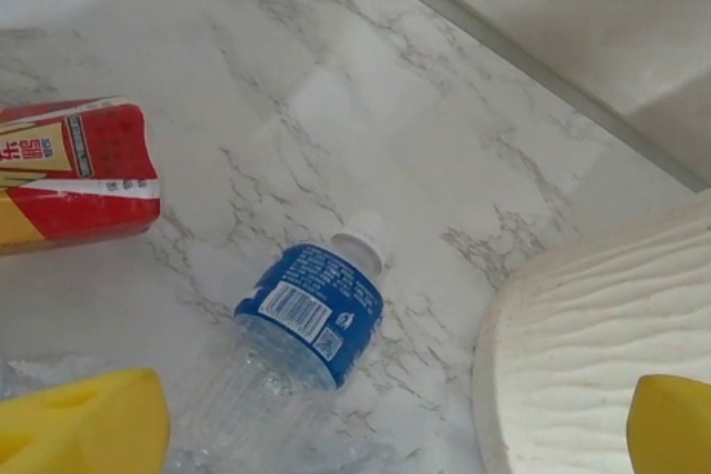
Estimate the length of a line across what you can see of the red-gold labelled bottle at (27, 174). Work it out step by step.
Real size ≈ 5.8 cm
Endpoints: (19, 106), (36, 248)
Apparent size = √((36 − 19)² + (248 − 106)²) = 143 px
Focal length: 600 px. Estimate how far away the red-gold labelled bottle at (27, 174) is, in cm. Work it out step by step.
Distance = focal length × real size ÷ apparent size = 600 × 5.8 ÷ 143 = 24.3 cm
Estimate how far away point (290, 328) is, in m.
0.270
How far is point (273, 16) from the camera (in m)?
0.380
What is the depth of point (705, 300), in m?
0.254
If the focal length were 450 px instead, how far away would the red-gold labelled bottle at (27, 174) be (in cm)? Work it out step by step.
Distance = focal length × real size ÷ apparent size = 450 × 5.8 ÷ 143 = 18.3 cm
